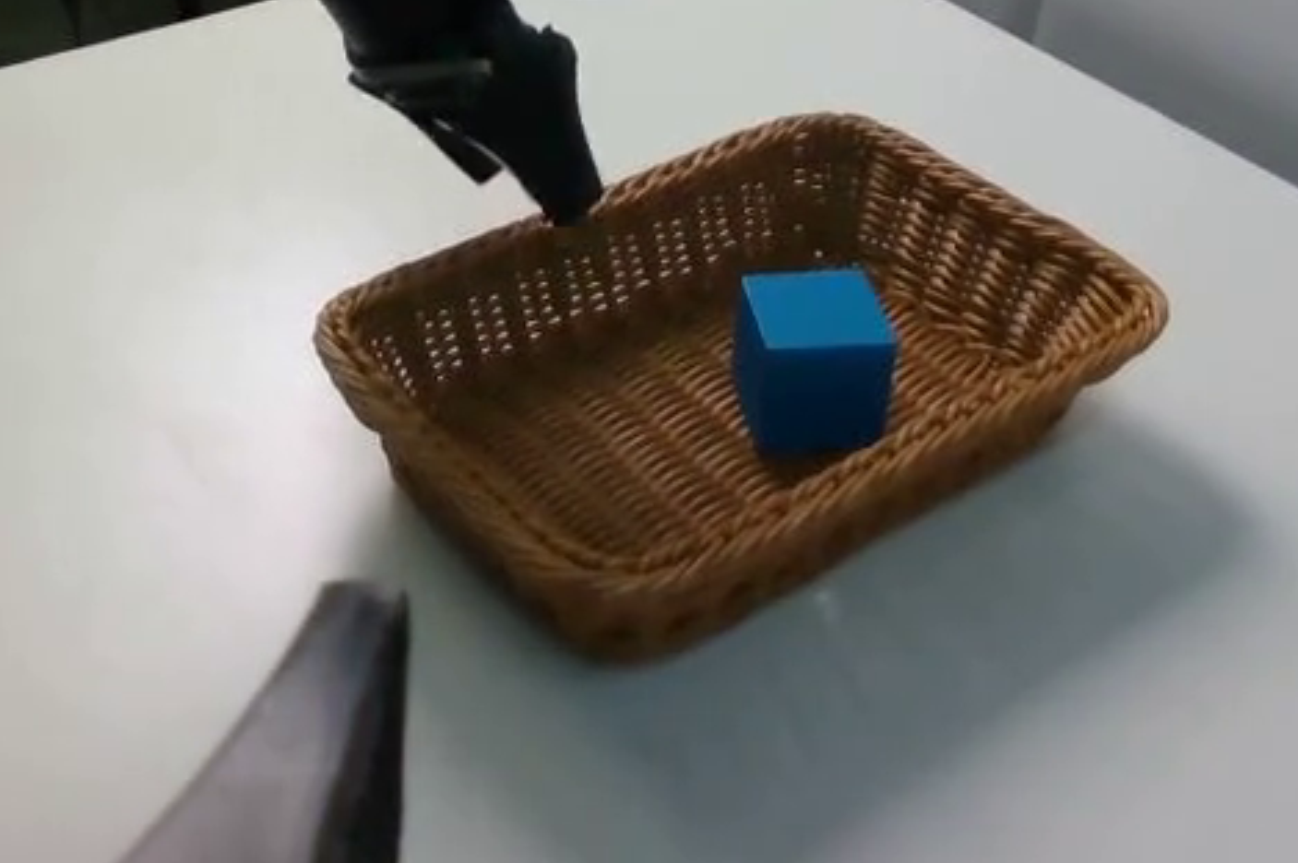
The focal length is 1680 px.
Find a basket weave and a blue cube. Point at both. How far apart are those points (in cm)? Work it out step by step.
Basket weave: at (541, 377), depth: about 69.7 cm
Blue cube: at (812, 330), depth: about 63.8 cm
Difference across the image: about 10.3 cm
Depth difference = 69.7 - 63.8 = 5.9 cm
Distance = sqrt(difference across the image^2 + depth difference^2) = sqrt(10.3^2 + 5.9^2) = 11.9 cm
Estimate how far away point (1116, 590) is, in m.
0.617
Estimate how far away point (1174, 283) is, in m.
0.773
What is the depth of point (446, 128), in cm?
61.4
